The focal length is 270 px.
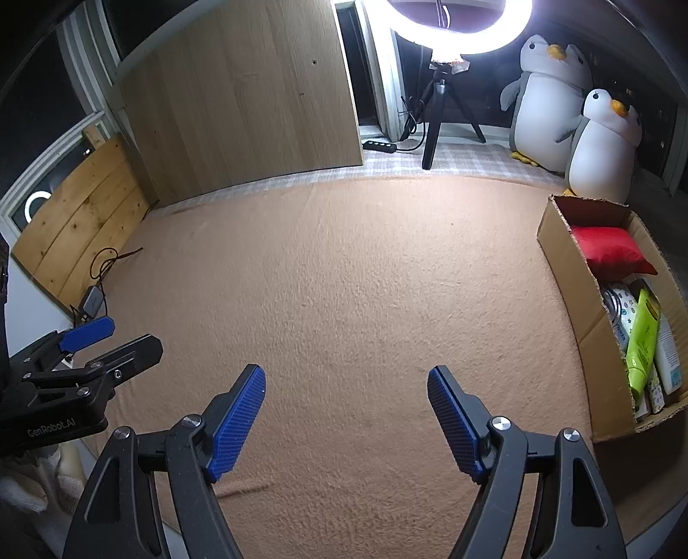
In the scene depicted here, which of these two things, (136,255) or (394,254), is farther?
(136,255)

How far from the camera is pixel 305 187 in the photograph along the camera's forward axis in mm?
417

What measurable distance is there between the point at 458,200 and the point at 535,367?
24.0 centimetres

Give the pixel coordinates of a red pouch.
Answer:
(610,249)

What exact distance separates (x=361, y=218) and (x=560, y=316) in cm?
26.8

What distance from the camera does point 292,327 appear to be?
266 millimetres

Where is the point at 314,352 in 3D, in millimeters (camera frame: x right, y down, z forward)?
(-29, 50, 245)

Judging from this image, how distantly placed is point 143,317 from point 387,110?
1.847 feet

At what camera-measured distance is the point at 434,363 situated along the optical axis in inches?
8.41

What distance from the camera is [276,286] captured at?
30.2 cm

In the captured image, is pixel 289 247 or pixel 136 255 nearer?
pixel 289 247

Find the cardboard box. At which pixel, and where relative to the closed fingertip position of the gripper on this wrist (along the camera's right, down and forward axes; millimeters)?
(559, 257), offset (226, -80, 82)

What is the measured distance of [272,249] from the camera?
1.126 ft

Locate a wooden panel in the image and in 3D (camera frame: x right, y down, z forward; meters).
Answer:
(241, 99), at (-0.190, -0.365, 0.358)

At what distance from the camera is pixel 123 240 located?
51.0cm

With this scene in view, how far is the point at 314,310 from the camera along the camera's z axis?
27.2 cm

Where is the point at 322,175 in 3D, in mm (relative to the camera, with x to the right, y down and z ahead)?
(-39, -217, 434)

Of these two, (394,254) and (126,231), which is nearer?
(394,254)

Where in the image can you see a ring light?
(460,38)

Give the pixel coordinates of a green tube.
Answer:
(643, 339)

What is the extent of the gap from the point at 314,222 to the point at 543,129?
0.419 metres

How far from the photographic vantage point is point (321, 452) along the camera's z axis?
7.49 inches
